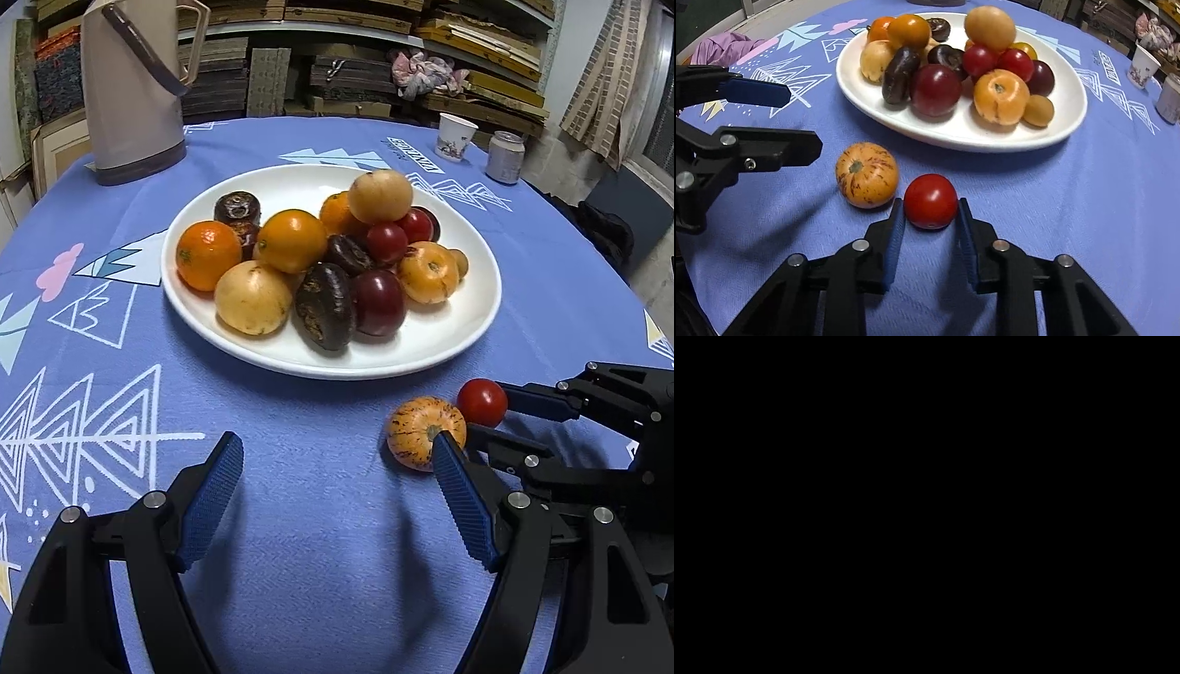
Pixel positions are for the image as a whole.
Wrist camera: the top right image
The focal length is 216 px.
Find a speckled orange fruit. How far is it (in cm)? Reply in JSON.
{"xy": [867, 179], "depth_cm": 11.2}
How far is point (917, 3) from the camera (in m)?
0.444
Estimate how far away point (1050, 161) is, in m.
0.160
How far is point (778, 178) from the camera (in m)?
0.139
